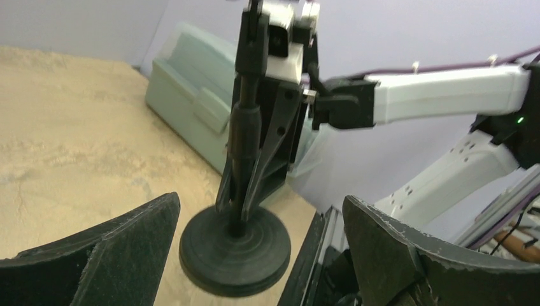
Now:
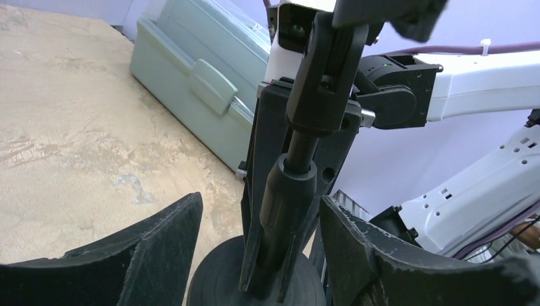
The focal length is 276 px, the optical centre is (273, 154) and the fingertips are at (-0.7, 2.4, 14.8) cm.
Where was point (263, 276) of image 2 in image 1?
[236, 214]
